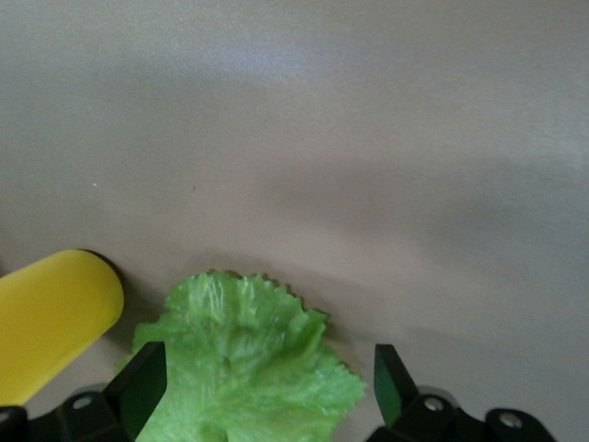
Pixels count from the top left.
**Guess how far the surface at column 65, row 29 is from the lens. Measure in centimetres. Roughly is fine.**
Looks like 16 cm.

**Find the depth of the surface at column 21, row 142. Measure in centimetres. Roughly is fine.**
I'd say 17 cm.

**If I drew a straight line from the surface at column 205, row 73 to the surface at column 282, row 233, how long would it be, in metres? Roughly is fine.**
Approximately 0.08 m.

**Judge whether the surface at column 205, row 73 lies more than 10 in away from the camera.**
Nope

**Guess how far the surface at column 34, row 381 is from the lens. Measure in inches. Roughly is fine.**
Maybe 5 in.

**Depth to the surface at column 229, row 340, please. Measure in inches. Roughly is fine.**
The depth is 7 in.

